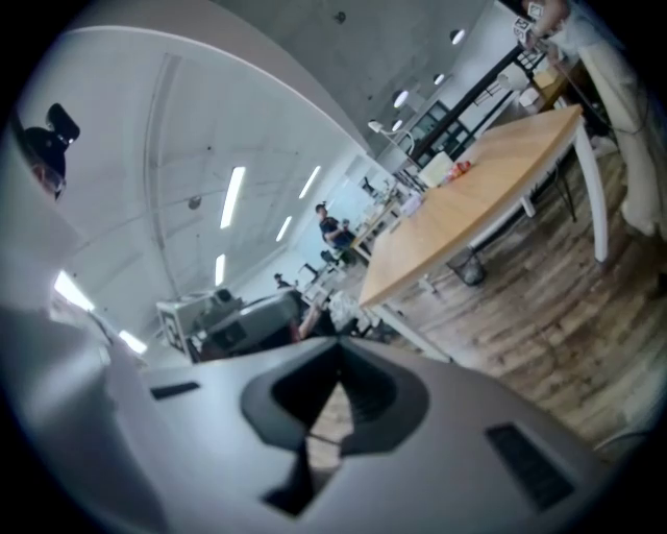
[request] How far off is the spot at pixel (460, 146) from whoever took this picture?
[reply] 2.9 feet
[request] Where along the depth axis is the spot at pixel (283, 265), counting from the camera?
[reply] 19.9 feet
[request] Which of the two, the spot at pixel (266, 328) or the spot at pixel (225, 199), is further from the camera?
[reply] the spot at pixel (225, 199)
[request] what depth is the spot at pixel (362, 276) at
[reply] 11.5 feet
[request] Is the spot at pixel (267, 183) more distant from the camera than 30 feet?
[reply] no
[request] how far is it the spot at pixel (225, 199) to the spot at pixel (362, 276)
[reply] 10.0 feet
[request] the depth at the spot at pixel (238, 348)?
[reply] 0.4 feet
